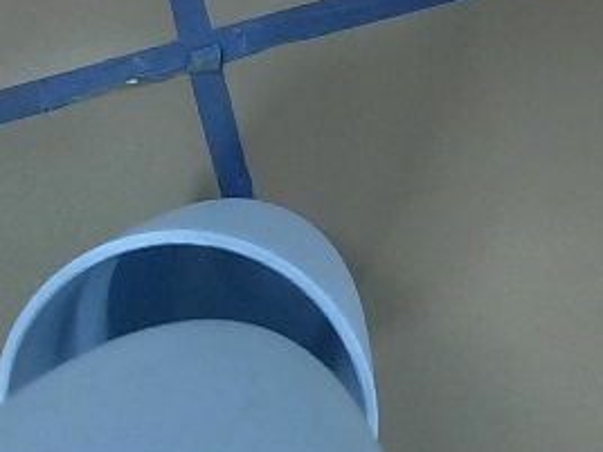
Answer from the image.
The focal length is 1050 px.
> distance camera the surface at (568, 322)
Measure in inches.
12.1 inches
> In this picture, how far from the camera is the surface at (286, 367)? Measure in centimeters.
16.4 centimeters
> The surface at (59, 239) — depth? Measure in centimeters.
31.8 centimeters
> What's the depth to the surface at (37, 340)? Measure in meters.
0.223 meters
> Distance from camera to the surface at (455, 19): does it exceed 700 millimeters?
no
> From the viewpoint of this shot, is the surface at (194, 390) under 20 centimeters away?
yes
